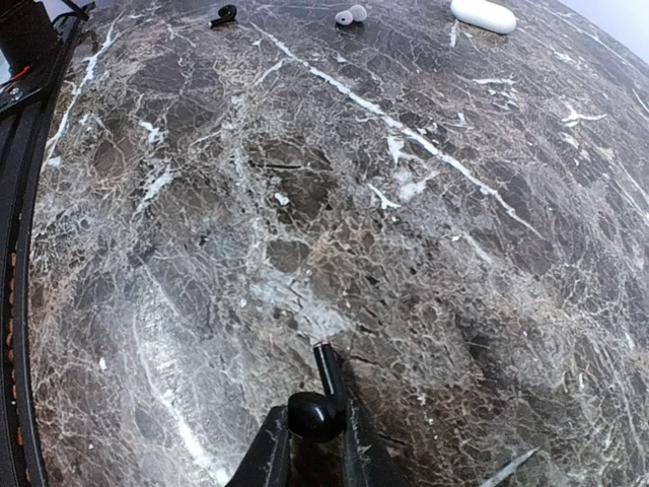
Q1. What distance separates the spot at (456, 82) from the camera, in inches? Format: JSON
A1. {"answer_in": 8.2}

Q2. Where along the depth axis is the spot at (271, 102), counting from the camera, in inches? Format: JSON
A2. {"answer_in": 7.6}

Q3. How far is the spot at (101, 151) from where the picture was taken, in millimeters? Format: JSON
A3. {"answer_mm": 178}

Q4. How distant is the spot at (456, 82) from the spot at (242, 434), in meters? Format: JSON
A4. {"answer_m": 0.239}

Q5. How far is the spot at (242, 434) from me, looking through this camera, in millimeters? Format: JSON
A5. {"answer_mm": 104}

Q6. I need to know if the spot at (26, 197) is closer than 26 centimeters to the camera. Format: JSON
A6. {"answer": true}

